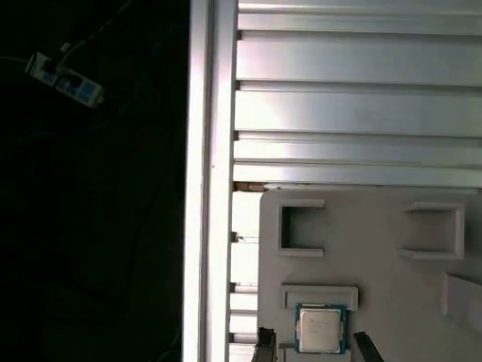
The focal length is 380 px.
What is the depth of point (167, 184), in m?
1.145
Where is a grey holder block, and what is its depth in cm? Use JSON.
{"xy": [436, 224], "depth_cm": 28.5}
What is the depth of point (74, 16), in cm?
114.9
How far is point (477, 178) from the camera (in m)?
0.292
